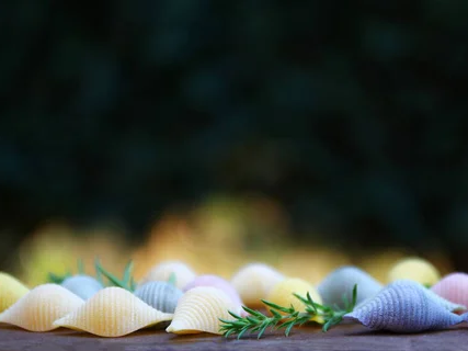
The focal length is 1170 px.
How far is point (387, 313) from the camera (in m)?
0.38
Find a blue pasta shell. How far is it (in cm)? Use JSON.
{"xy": [403, 309], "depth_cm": 38.0}
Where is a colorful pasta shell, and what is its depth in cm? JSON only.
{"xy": [113, 314], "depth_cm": 38.6}
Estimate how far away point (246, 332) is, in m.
0.39
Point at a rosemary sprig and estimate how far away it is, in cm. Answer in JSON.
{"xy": [285, 317], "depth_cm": 39.6}
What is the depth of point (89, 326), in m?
0.39
